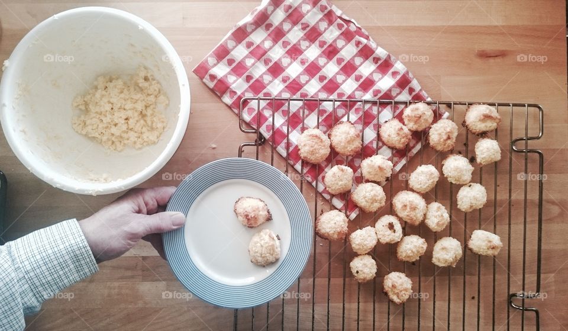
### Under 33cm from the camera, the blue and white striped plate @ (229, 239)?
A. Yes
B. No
B

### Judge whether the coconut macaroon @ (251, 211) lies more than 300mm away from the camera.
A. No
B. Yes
B

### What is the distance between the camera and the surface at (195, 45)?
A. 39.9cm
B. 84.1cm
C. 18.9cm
B

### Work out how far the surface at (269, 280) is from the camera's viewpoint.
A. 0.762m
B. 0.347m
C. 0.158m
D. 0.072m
A

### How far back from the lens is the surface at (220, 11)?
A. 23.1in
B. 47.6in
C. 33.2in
C

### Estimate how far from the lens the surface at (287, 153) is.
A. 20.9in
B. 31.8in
B

